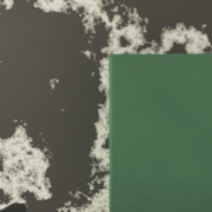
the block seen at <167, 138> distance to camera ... 92 mm
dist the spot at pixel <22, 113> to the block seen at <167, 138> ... 79 mm
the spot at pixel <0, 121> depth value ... 131 mm
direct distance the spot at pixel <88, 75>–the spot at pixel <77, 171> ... 54 mm
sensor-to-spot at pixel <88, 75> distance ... 124 mm
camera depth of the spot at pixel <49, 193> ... 137 mm
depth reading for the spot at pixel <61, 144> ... 132 mm
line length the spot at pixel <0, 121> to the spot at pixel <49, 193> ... 49 mm
